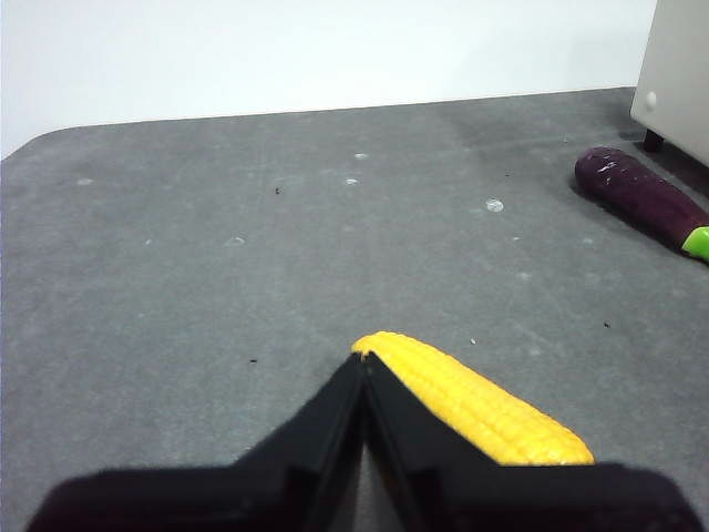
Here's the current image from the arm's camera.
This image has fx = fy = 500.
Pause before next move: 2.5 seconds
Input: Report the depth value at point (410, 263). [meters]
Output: 0.383
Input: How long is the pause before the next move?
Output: The pause before the next move is 2.5 seconds.
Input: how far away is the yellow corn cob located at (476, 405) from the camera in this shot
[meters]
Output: 0.213
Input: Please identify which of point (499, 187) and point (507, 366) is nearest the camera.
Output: point (507, 366)
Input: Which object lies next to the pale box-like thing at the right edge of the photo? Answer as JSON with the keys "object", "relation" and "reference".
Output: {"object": "purple eggplant", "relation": "next to", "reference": "pale box-like thing"}
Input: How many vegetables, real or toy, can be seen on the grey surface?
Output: Two vegetables
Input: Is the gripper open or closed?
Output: It is closed.
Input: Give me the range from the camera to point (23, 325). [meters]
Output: 0.341
